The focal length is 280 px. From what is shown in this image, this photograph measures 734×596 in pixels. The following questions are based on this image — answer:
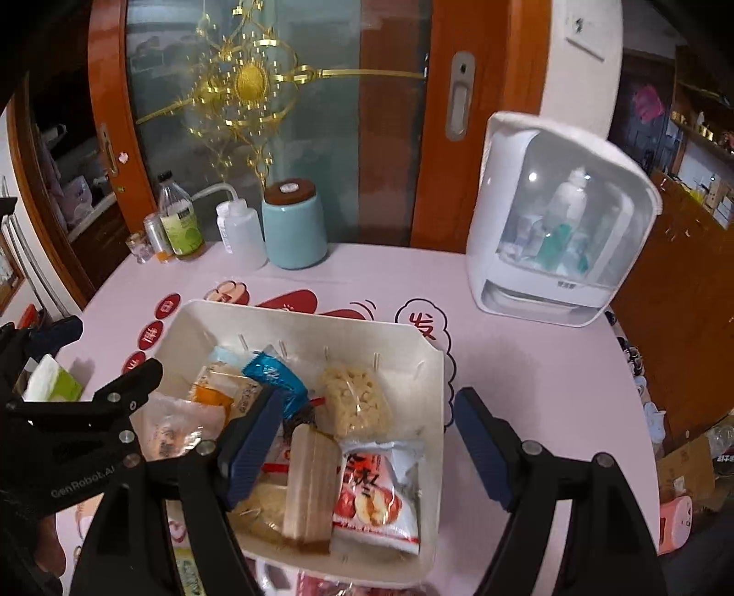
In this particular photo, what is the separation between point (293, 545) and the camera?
172mm

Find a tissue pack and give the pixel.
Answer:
(52,381)

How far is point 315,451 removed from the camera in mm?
232

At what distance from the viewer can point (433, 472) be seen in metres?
0.196

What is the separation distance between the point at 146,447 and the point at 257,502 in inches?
5.09

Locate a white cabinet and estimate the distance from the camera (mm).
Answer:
[557, 229], 306 mm

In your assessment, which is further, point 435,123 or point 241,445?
point 435,123

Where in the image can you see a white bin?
(431,367)

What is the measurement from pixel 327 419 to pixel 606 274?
43.1cm

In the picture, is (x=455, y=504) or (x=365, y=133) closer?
(x=455, y=504)

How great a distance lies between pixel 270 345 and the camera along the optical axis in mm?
341

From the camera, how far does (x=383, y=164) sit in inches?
17.74

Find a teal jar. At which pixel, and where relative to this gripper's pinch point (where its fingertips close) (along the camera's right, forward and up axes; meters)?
[295,225], offset (-0.114, 0.285, 0.179)

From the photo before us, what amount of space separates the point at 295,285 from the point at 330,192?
0.656ft

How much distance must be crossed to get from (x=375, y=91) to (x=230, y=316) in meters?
0.409

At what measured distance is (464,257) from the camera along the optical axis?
0.513m

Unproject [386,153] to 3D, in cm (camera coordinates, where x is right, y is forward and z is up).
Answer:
(3.4, 43.4, 28.5)

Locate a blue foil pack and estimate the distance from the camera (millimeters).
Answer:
[275,373], 275 millimeters

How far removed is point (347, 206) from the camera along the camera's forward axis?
0.526 metres

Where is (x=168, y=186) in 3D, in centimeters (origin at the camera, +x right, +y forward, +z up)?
(-37.7, 38.9, 24.4)

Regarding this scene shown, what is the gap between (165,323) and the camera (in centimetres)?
38.9

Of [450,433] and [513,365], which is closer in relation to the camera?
[450,433]
